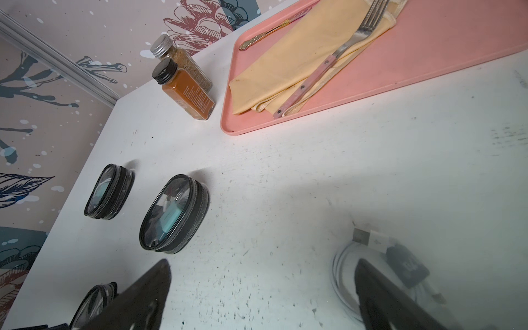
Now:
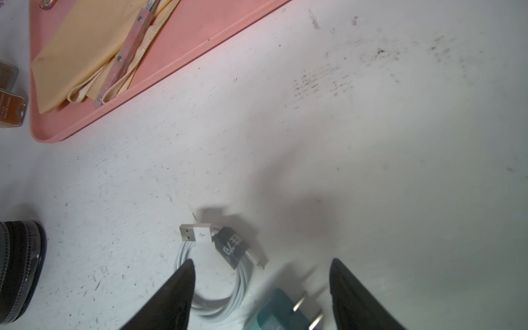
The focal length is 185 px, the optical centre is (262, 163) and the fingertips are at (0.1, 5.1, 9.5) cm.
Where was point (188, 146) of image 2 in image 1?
[354, 163]
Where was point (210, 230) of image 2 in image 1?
[389, 241]
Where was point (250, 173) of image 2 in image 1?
[426, 202]
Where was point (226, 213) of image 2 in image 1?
[393, 232]
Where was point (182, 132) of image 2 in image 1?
[349, 150]
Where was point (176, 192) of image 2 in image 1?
[336, 199]
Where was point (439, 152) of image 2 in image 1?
out of view
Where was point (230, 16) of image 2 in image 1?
[414, 67]
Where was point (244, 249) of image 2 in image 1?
[424, 275]
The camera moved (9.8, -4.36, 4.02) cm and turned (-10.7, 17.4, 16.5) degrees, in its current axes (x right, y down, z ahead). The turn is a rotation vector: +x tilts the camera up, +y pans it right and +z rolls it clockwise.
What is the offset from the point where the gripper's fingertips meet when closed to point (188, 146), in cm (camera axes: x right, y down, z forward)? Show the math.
In image 1: (354, 163)
Lens distortion: small
With the camera's turn undone = (354, 163) rotated by (10.7, -17.4, -16.5) degrees = (285, 113)
Disparity in x = 285 − 188 = 97 px
Pixels from centre = 285 − 262 = 23 px
Depth = (focal length × move right − pixels from centre × move ahead) / disparity = (185 × 9.8 − 23 × 4.02) / 97 = (1813 − 92.46) / 97 = 1720.54 / 97 = 17.7 cm
Right of the camera = (x − centre x) × depth / focal length = (188 − 262) × 17.7 / 185 = -7.1 cm
Down from the camera = (y − centre y) × depth / focal length = (146 − 163) × 17.7 / 185 = -1.6 cm
From the fingertips = (right, down, depth) − fingertips = (-7.1, -1.6, 17.7) − (0.1, 5.1, 9.5) = (-7.2, -6.7, 8.2) cm
If I closed now, would that point be between the fingertips? no
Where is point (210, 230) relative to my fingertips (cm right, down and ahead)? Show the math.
In image 1: (389, 241)
Lens distortion: small
With the camera's turn undone = (389, 241) rotated by (10.7, -17.4, -16.5) degrees = (325, 171)
Disparity in x = 325 − 210 = 115 px
Pixels from centre = 325 − 262 = 63 px
Depth = (focal length × move right − pixels from centre × move ahead) / disparity = (185 × 9.8 − 63 × 4.02) / 115 = (1813 − 253.26) / 115 = 1559.74 / 115 = 13.6 cm
Right of the camera ≈ -3.8 cm
Down from the camera ≈ 4.6 cm
From the fingertips = (right, down, depth) − fingertips = (-3.8, 4.6, 13.6) − (0.1, 5.1, 9.5) = (-3.9, -0.5, 4.1) cm
If I closed now, would that point be between the fingertips? no
